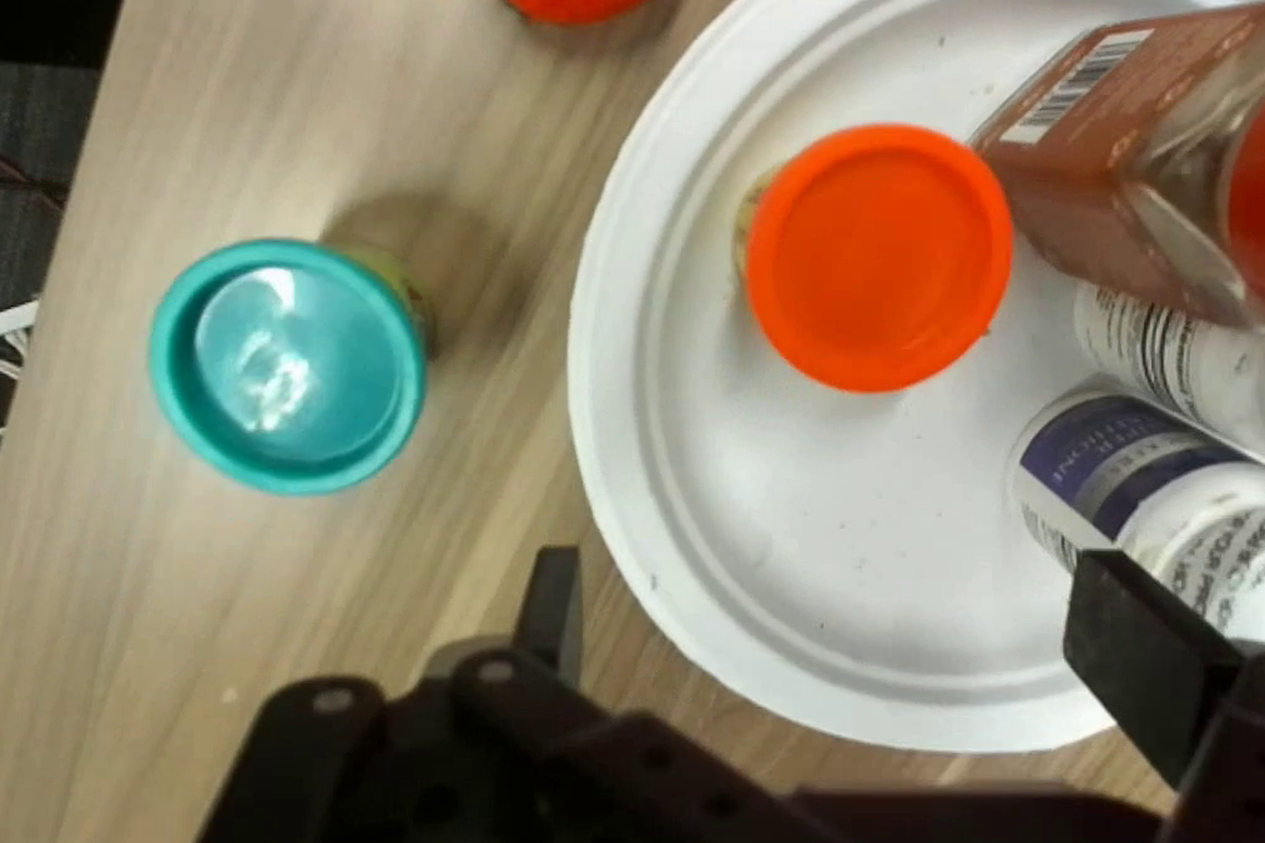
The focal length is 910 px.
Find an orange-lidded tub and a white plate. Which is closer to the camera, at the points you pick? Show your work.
Orange-lidded tub: pixel (873, 255), depth ≈ 17.3 cm
White plate: pixel (838, 538), depth ≈ 25.4 cm
Depths: 17.3 < 25.4
Answer: orange-lidded tub
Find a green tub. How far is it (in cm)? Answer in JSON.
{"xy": [290, 367], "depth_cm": 18.1}
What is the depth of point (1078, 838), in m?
0.089
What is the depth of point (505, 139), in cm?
21.5
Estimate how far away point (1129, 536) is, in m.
0.195
